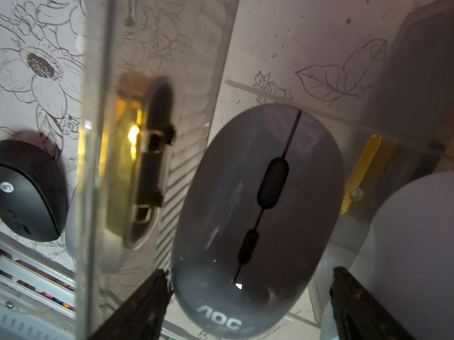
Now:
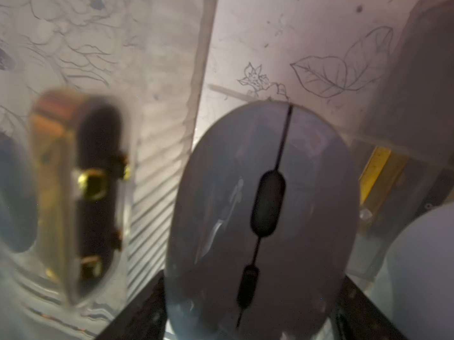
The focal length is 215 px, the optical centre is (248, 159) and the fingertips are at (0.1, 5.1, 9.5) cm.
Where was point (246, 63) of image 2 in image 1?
[257, 72]
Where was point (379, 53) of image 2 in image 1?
[374, 61]
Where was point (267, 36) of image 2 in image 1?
[275, 48]
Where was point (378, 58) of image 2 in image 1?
[374, 66]
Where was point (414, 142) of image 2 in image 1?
[402, 132]
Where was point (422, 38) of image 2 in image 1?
[411, 48]
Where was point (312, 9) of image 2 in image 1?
[314, 25]
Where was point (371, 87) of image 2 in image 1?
[367, 92]
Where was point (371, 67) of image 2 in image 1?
[368, 74]
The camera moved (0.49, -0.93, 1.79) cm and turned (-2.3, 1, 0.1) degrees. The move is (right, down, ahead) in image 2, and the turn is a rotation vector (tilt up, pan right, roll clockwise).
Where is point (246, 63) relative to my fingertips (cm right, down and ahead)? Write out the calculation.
In image 1: (257, 72)
Lens distortion: small
With the camera's turn undone = (257, 72) rotated by (2.3, -1, -0.1) degrees = (253, 62)
Disparity in x = 253 - 246 = 7 px, too small to triangulate
Depth ≈ 14.9 cm
Right of the camera ≈ -0.1 cm
Down from the camera ≈ -6.2 cm
Offset = (right, down, depth) - fingertips = (-0.1, -6.2, 14.9) - (0.1, 5.1, 9.5) = (-0.2, -11.3, 5.4) cm
Between the fingers? no
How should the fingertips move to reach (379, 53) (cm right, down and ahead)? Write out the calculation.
In image 1: (374, 61)
Lens distortion: small
With the camera's turn undone = (374, 61) rotated by (2.3, -1, -0.1) degrees = (371, 51)
Disparity in x = 371 - 379 = -8 px, too small to triangulate
Depth ≈ 14.4 cm
Right of the camera ≈ 8.8 cm
Down from the camera ≈ -6.7 cm
Offset = (right, down, depth) - fingertips = (8.8, -6.7, 14.4) - (0.1, 5.1, 9.5) = (8.7, -11.8, 4.9) cm
Between the fingers? no
